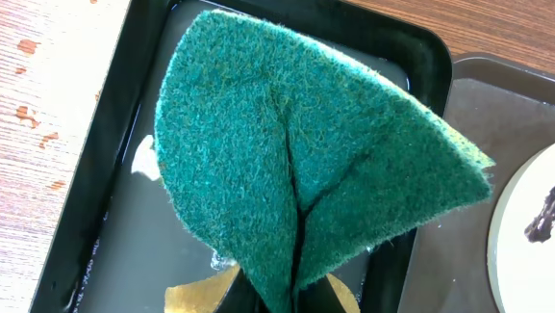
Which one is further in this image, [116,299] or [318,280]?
[116,299]

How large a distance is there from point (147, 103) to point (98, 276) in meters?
0.111

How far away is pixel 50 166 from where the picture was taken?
196 mm

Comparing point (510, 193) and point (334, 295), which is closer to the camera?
point (334, 295)

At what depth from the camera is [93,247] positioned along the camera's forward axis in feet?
0.623

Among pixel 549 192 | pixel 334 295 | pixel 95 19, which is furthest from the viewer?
pixel 549 192

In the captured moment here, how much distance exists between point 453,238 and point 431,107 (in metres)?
0.096

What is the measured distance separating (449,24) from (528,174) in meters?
0.124

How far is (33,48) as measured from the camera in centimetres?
19.9

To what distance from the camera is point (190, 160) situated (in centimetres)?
6.9

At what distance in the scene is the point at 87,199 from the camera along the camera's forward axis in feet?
0.556

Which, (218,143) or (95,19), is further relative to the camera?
(95,19)

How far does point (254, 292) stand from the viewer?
0.069 m

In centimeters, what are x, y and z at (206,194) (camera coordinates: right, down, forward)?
(-1.6, 0.8, 6.9)

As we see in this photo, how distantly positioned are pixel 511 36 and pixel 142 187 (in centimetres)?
28.8

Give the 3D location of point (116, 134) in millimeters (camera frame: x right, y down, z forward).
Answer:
(-94, -13, 183)

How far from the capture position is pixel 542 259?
0.725 ft

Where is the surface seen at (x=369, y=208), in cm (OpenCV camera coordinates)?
(1.9, 1.1, 6.4)

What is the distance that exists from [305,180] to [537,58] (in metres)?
0.266

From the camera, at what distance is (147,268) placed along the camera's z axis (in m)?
0.195

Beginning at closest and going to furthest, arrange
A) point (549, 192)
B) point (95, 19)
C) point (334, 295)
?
point (334, 295)
point (95, 19)
point (549, 192)

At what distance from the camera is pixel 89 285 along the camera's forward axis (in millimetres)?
191

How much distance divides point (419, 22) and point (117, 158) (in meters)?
0.227
